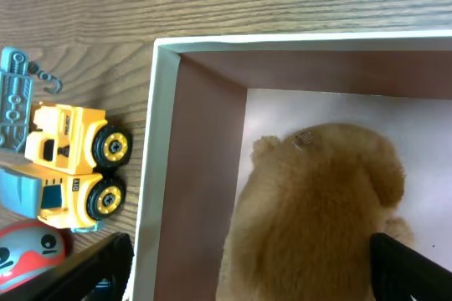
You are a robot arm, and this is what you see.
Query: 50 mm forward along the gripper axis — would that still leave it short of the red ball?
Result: yes
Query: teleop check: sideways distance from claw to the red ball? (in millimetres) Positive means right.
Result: -179
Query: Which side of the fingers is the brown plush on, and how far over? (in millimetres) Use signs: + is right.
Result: +27
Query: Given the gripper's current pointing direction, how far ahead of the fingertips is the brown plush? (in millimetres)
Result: 10
